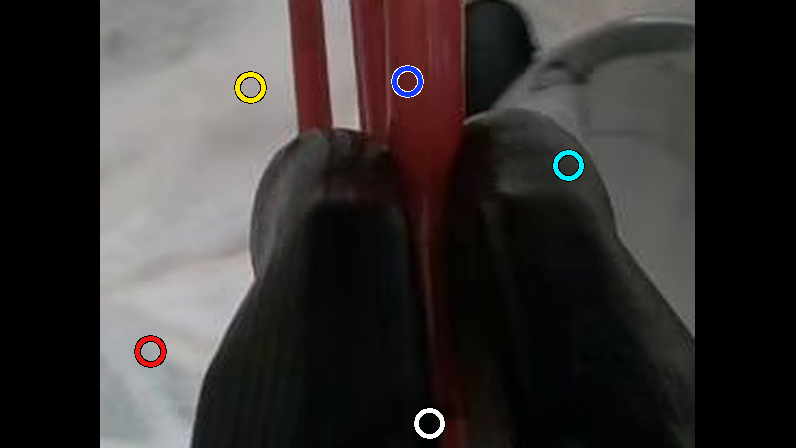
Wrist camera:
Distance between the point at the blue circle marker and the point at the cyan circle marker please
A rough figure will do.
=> 17 millimetres
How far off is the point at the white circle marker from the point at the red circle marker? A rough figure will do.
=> 620 millimetres
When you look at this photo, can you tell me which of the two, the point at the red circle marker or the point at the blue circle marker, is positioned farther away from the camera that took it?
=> the point at the red circle marker
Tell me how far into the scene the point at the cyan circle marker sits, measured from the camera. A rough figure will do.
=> 84 millimetres
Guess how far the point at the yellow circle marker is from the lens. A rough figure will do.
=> 613 millimetres
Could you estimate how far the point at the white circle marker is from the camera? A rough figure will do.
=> 65 millimetres
